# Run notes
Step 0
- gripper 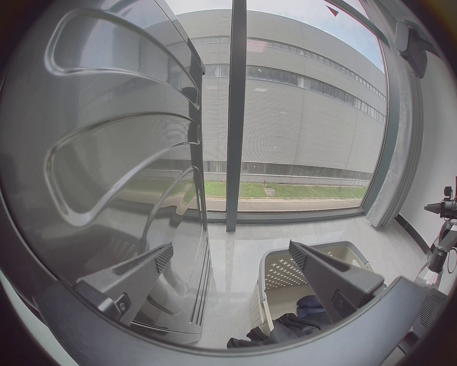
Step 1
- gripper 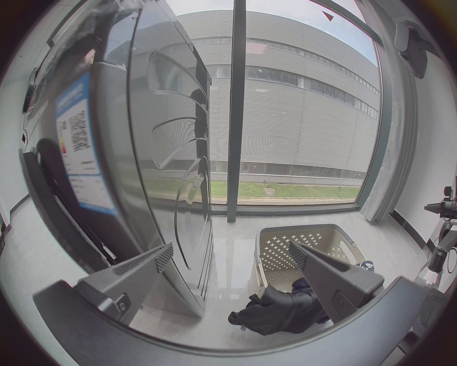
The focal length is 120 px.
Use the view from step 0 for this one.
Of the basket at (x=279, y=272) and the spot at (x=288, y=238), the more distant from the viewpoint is the spot at (x=288, y=238).
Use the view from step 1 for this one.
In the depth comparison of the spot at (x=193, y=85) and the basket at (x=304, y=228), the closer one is the spot at (x=193, y=85).
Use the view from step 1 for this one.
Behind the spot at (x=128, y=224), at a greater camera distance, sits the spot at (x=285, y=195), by 91.3 cm.
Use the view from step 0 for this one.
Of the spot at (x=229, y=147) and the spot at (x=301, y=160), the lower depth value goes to the spot at (x=229, y=147).
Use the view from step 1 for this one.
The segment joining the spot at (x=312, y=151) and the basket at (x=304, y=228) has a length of 69.0 cm.
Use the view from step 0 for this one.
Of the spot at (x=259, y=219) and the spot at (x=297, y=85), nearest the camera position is the spot at (x=297, y=85).
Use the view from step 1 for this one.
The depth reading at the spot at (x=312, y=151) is 83.0 cm.
